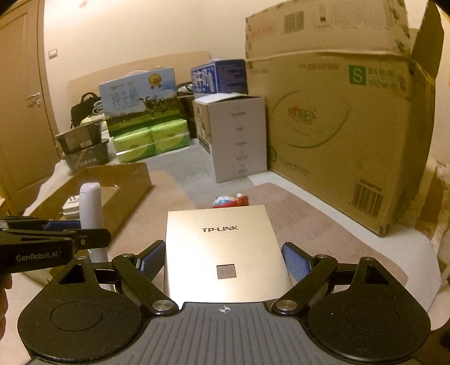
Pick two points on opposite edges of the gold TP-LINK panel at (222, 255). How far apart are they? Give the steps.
Real span ≈ 7.5 cm
Edge pixels: (165, 260), (281, 251)
Span in pixels = sqrt((281 - 165)^2 + (260 - 251)^2) = 116 px
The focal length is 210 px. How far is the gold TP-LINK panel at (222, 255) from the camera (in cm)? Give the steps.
Distance = focal length * real span / span in pixels = 210 * 7.5 / 116 = 13.6 cm
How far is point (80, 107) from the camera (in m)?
1.303
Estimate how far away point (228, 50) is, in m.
1.464
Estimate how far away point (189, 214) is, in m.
0.158
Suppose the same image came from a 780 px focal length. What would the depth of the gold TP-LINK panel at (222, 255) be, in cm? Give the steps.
Distance = focal length * real span / span in pixels = 780 * 7.5 / 116 = 50.4 cm
